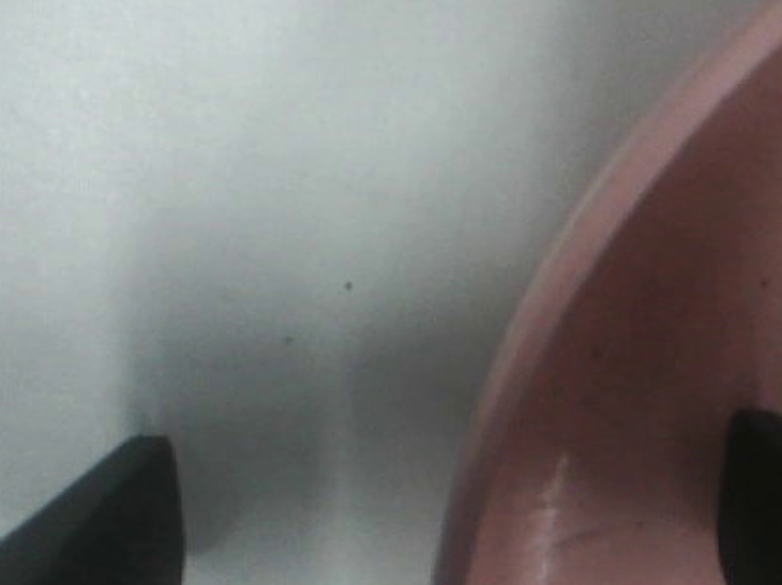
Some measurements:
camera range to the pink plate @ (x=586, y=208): 10.7 cm
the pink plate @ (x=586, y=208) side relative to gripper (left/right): right
